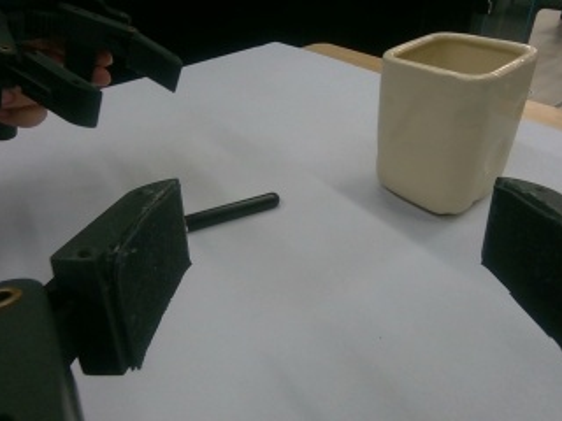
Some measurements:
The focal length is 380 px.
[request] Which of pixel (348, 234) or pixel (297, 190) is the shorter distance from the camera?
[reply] Closer: pixel (348, 234)
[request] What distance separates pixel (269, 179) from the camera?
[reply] About 13.4 in from the camera.
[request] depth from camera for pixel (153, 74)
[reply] About 10.8 in from the camera.
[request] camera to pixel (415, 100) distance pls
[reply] 9.5 in, roughly.
